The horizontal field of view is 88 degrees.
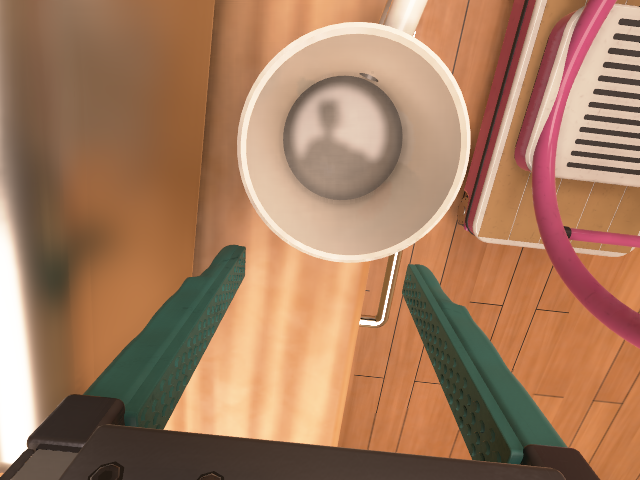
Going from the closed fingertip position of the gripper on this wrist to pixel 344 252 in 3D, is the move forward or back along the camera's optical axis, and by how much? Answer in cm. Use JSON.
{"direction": "back", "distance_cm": 4.2}

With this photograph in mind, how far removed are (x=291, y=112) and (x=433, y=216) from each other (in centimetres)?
10.7

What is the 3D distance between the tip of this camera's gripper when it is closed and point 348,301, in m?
0.071

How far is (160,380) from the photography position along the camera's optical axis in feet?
0.264

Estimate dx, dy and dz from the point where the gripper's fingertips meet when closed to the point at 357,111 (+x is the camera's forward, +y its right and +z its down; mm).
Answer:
(15, 18, -86)

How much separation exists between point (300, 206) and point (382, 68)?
0.228 ft

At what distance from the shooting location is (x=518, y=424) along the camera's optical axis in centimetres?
7.7

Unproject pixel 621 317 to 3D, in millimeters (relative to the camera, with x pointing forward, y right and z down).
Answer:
(544, 499, 128)

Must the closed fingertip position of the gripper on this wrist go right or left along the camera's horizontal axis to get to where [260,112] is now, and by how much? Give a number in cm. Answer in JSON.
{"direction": "left", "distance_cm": 2.4}

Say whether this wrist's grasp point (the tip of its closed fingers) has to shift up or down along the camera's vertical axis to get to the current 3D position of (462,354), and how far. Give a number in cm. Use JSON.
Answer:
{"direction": "down", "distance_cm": 2.0}

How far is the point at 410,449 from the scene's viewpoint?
5.064 ft

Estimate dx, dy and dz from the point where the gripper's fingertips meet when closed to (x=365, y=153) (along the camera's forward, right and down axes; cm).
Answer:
(2.2, 2.4, -6.5)

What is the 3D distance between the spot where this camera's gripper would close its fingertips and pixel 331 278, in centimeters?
5.8

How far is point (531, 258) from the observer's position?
47.24 inches

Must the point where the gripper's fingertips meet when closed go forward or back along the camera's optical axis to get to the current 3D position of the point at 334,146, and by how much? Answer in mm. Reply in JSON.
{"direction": "forward", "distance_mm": 21}

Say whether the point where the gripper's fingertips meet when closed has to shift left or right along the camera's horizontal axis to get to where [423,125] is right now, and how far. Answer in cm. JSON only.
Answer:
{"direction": "right", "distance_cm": 4.3}

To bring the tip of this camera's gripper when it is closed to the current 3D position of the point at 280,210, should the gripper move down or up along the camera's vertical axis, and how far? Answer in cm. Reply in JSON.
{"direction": "up", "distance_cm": 2.7}

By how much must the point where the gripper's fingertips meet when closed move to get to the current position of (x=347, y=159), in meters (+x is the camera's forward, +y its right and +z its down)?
(0.024, 0.013, -0.062)

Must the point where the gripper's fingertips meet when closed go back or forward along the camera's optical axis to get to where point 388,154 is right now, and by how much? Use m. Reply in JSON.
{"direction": "forward", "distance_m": 0.022}

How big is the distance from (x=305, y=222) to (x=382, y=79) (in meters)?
0.079
